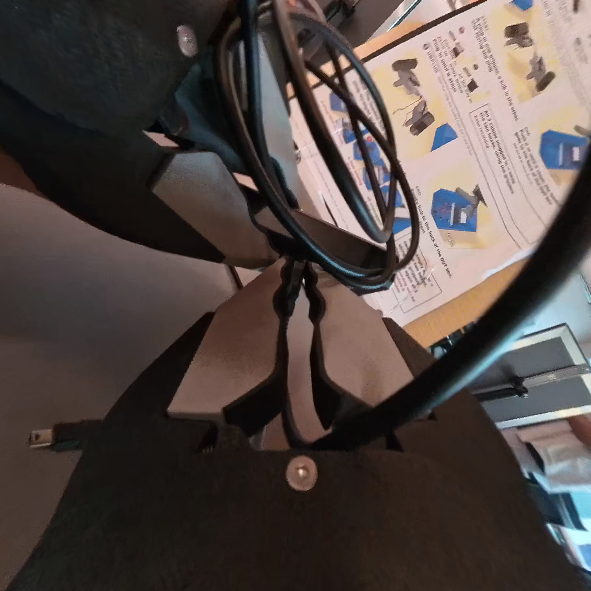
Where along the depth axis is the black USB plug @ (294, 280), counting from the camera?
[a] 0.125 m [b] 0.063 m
a
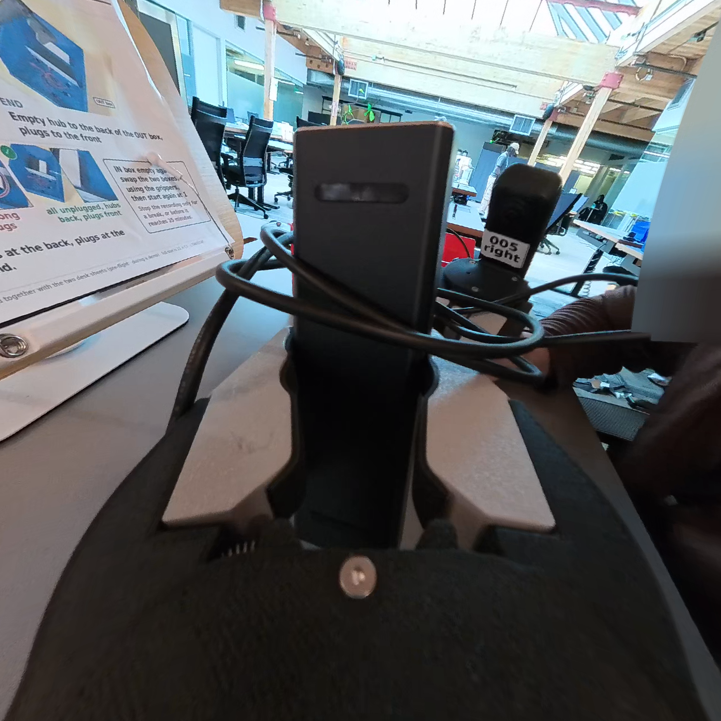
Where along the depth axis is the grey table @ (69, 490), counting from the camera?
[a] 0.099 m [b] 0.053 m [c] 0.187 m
c
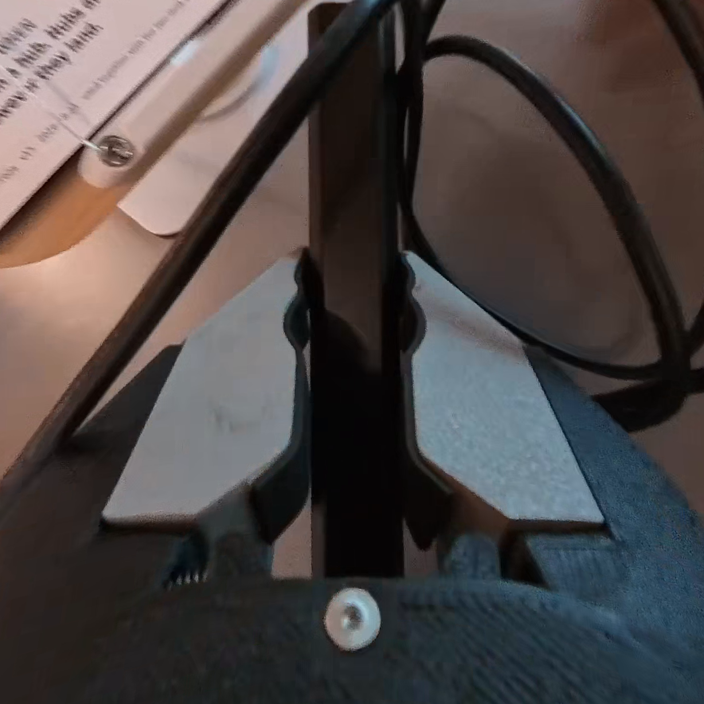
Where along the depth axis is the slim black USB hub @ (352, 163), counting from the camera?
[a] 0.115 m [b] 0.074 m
a
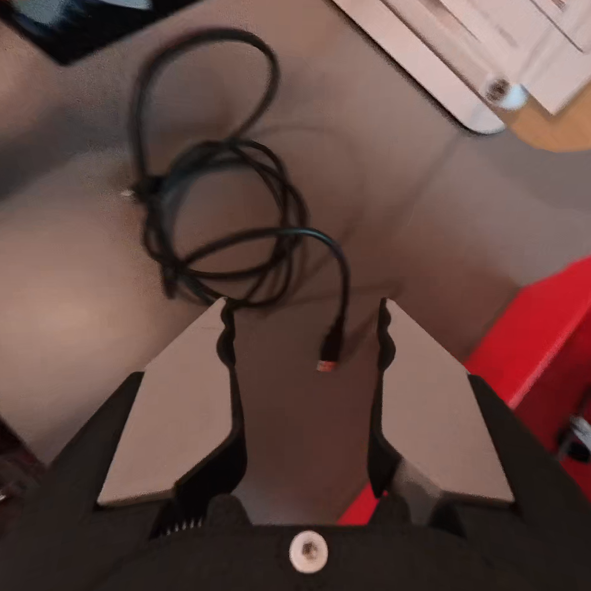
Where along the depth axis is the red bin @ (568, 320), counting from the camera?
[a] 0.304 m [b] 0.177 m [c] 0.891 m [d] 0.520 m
b
